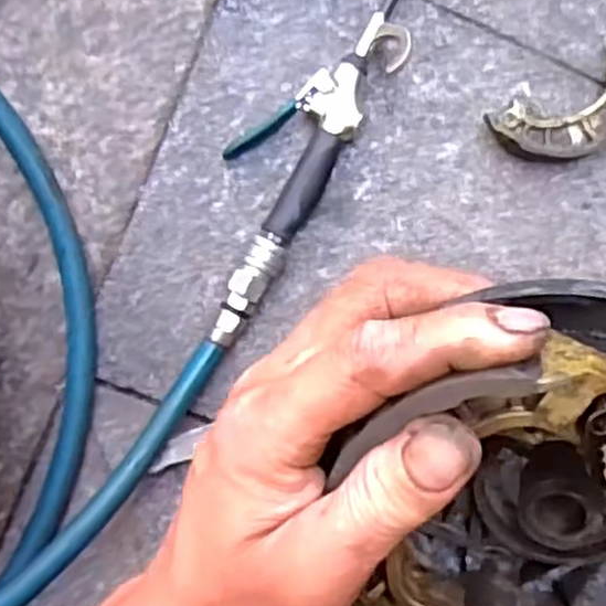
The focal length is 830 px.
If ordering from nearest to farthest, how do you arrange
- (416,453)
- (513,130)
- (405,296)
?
(416,453)
(405,296)
(513,130)

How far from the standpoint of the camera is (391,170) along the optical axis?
53.4cm

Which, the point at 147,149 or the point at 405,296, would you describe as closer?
the point at 405,296

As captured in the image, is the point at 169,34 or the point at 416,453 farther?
the point at 169,34

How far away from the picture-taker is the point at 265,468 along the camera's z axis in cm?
22.3

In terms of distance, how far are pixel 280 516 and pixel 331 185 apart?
1.102 ft

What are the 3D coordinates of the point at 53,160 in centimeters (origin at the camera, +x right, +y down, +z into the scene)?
(-14.8, -8.5, 52.3)

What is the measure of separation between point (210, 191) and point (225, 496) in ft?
1.068

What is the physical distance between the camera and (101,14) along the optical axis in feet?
1.721

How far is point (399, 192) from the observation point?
1.752 feet

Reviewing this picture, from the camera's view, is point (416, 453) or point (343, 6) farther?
point (343, 6)

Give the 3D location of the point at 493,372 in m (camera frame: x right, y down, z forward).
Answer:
(0.048, 0.017, 0.203)

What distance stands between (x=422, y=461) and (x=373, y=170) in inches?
13.75

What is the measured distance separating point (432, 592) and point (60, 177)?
1.181 ft

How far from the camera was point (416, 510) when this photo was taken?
213 mm

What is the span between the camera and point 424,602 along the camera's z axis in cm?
26.0

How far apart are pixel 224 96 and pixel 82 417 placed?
214mm

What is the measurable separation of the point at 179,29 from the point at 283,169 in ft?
0.345

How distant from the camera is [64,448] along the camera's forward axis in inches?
19.96

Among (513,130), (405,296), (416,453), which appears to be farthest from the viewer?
(513,130)

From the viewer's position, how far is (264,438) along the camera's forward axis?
0.731 feet

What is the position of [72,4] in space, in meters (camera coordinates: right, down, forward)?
(-0.137, -0.180, 0.524)

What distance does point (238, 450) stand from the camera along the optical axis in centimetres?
22.7
